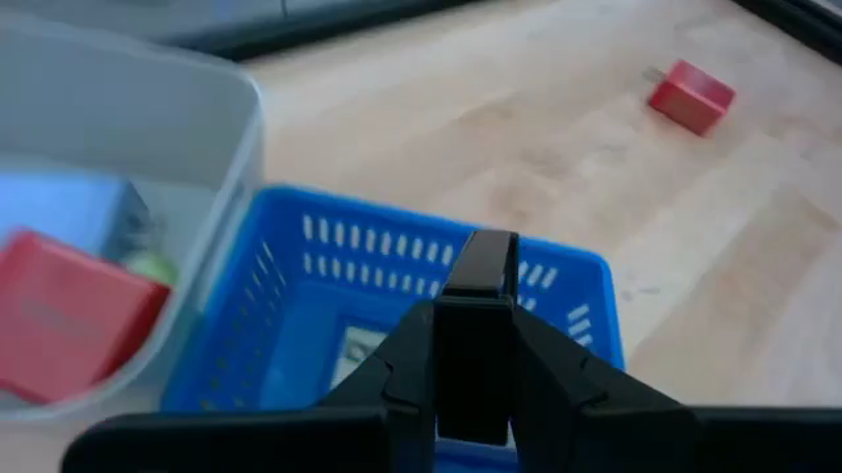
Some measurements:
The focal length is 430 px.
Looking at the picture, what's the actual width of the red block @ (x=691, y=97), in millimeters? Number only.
54
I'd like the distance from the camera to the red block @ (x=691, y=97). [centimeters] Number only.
34.2
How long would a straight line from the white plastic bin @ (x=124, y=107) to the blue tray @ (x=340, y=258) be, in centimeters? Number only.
12.0
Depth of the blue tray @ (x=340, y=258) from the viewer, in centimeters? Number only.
20.3
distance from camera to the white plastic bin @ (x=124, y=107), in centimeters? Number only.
19.3
